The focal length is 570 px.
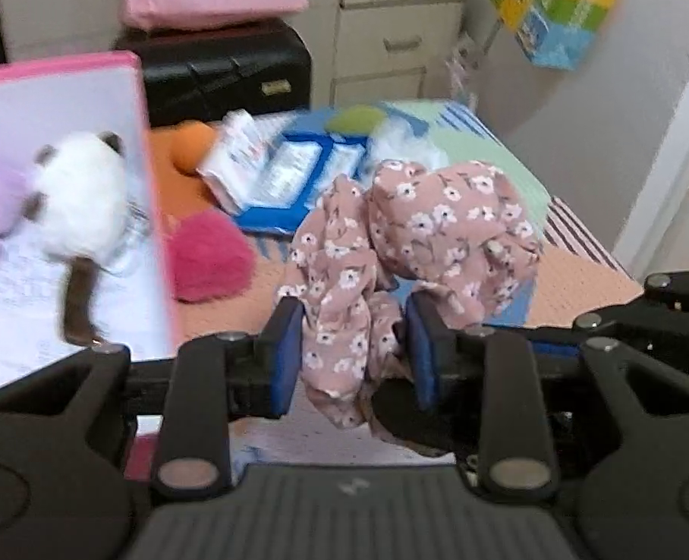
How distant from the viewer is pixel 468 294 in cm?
16.2

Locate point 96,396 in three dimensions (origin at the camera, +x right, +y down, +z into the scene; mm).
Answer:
(-39, 20, 82)

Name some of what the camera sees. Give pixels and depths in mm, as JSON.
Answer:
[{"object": "magenta pompom", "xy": [212, 256], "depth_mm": 341}, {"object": "white-and-brown plush toy", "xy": [83, 196], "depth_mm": 329}]

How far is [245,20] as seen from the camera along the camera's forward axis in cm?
95.6

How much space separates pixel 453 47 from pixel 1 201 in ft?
4.09

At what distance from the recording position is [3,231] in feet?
1.16

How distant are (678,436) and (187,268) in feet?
1.01

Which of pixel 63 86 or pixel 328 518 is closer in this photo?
pixel 328 518

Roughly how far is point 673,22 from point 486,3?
57.4 cm

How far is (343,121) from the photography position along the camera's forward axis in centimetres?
47.9

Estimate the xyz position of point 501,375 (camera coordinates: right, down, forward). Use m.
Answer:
(0.025, 0.016, 0.090)

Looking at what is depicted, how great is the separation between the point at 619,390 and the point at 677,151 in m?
1.00

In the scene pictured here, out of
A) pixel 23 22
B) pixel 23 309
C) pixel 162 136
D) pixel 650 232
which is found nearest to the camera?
pixel 23 309

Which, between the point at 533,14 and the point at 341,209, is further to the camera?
the point at 533,14

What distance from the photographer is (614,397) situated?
7.8 cm

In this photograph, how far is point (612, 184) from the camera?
1004 millimetres

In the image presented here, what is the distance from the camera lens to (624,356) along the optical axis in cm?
9.4

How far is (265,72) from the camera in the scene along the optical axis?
920 mm
